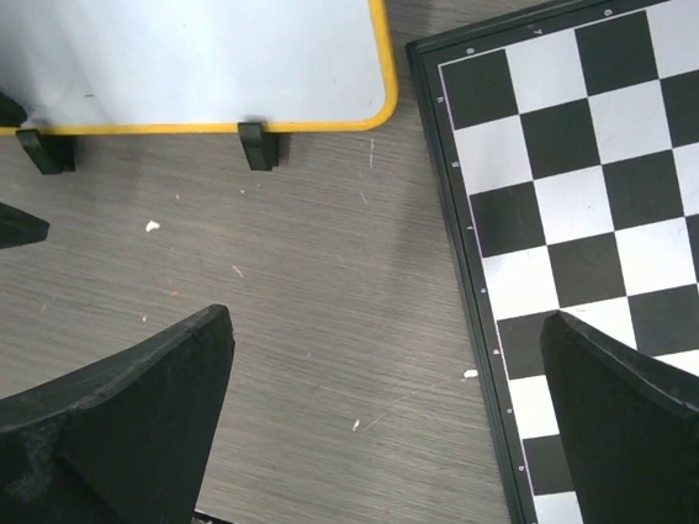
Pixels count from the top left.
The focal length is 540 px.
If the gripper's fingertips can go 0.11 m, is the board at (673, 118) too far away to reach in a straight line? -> Yes
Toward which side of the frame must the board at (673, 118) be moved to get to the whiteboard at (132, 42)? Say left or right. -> left
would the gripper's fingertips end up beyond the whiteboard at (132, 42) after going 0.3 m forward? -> Yes
